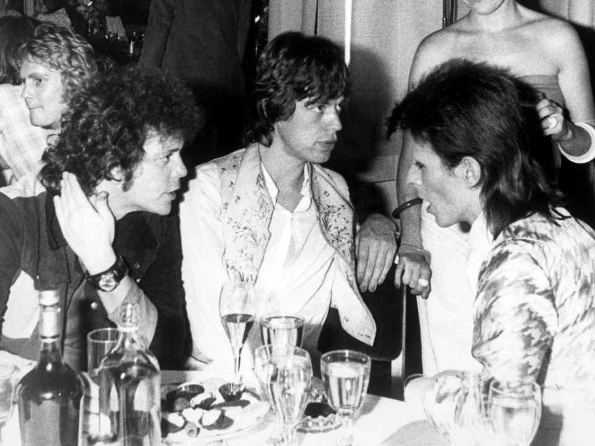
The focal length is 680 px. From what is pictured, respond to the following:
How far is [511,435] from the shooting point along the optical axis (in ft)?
2.73

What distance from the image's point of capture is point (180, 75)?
285cm

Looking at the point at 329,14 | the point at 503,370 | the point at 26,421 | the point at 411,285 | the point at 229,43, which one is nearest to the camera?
the point at 26,421

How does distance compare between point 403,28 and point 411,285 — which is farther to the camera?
point 403,28

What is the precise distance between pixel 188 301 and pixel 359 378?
992mm

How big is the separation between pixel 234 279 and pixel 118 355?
38.8 inches

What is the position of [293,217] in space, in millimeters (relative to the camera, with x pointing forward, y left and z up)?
(1989, 12, 15)

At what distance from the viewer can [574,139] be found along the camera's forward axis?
194cm

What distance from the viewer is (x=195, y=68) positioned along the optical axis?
9.43ft

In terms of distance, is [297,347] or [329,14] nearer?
[297,347]

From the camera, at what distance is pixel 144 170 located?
155 cm

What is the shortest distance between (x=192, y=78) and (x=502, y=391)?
91.1 inches

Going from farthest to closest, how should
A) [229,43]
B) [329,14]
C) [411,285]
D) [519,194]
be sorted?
[329,14]
[229,43]
[411,285]
[519,194]

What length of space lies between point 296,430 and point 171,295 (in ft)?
2.38

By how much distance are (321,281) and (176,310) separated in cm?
50

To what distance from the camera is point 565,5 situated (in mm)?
3105

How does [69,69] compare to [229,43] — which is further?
[229,43]

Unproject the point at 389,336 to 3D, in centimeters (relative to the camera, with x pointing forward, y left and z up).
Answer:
(202, -27, -33)

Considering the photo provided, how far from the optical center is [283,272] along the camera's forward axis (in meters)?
1.96

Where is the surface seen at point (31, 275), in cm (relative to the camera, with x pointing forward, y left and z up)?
(146, 57, -11)

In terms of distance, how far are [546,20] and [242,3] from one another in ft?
4.55

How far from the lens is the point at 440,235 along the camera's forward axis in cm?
198

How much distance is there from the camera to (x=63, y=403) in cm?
87
